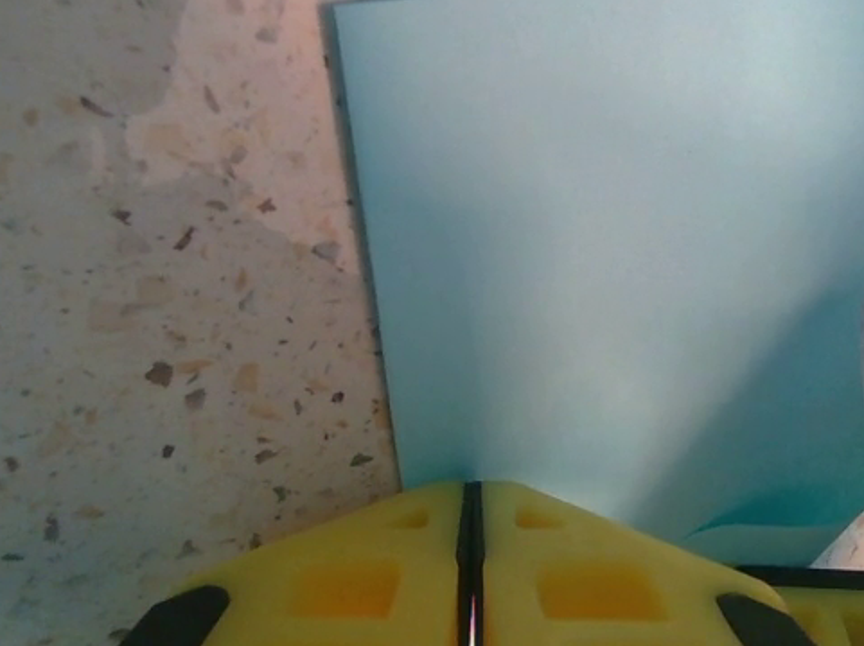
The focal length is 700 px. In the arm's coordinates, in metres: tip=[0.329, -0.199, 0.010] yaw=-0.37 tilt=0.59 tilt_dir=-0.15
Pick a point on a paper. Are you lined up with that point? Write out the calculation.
Paper: at (624, 167)
Where the gripper would land: (465, 508)
Offset right in the picture ~ 0.023 m
Offset up in the picture ~ 0.043 m
Picture right, in the arm's axes = (cos(yaw), sin(yaw)) = (cos(-0.37), sin(-0.37)) = (0.932, -0.362)
Picture up, in the arm's axes = (-sin(yaw), cos(yaw)) = (0.362, 0.932)
Move = offset right * picture right + offset up * picture up = 0.023 * (0.932, -0.362) + 0.043 * (0.362, 0.932) = (0.037, 0.032) m
Goal = tip + move = (0.329, -0.199) + (0.037, 0.032) = (0.366, -0.167) m
Distance to move = sqrt(0.037**2 + 0.032**2) = 0.049 m
Lined up (within 0.02 m)? 0.049 >= 0.02, so no
